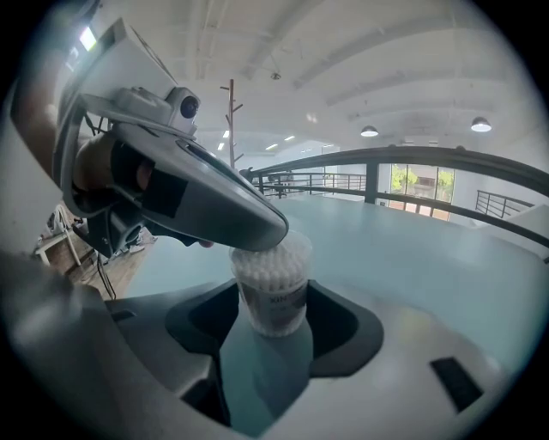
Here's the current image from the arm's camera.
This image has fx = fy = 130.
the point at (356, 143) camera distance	4.46 m.
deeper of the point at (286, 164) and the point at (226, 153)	The point at (226, 153).
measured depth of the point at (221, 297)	0.07 m.
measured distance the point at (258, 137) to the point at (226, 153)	1.23 m.
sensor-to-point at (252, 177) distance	1.85 m.
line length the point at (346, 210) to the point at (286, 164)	0.89 m.
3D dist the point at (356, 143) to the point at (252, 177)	5.15 m.
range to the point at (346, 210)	0.45 m.
